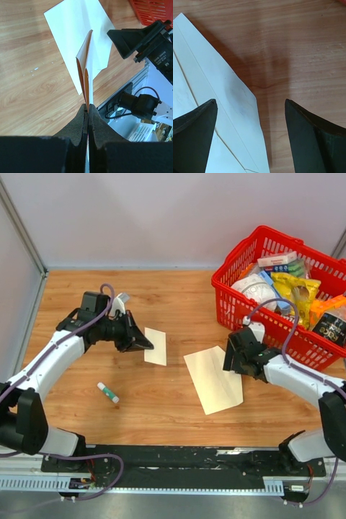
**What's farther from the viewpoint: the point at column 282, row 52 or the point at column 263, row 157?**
The point at column 263, row 157

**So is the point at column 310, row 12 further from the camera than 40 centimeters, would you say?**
No

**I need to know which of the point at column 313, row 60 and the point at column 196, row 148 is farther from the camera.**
The point at column 313, row 60

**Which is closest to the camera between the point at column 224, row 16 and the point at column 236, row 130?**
The point at column 224, row 16

